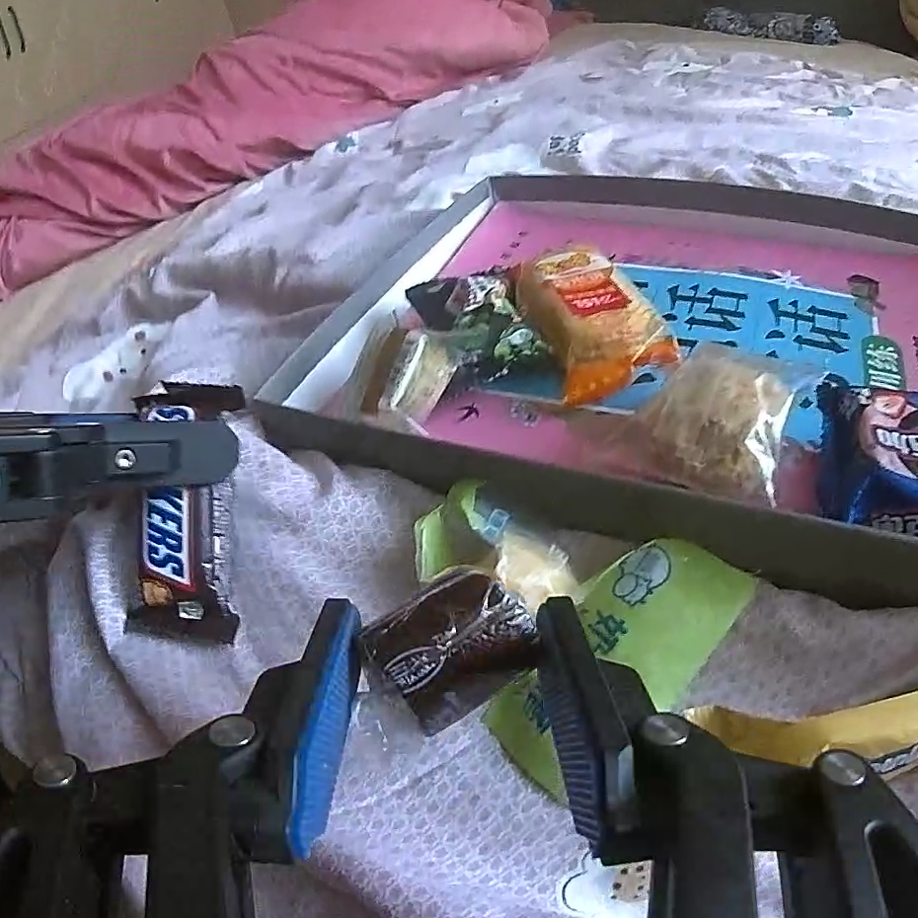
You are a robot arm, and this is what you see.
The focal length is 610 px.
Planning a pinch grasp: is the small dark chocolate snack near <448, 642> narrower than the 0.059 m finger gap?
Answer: yes
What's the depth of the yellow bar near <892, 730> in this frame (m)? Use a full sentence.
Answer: The yellow bar near <892, 730> has a depth from the camera of 0.101 m.
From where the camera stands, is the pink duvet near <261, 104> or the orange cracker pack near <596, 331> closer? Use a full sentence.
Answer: Of the orange cracker pack near <596, 331> and the pink duvet near <261, 104>, the one nearer the lens is the orange cracker pack.
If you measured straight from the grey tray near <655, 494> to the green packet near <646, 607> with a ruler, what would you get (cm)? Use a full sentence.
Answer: Going straight from the grey tray near <655, 494> to the green packet near <646, 607> covers 3.0 cm.
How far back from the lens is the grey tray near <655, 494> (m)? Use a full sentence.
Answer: The depth of the grey tray near <655, 494> is 0.156 m.
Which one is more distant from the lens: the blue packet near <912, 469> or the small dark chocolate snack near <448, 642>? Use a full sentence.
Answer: Looking at the blue packet near <912, 469> and the small dark chocolate snack near <448, 642>, the one further back is the blue packet.
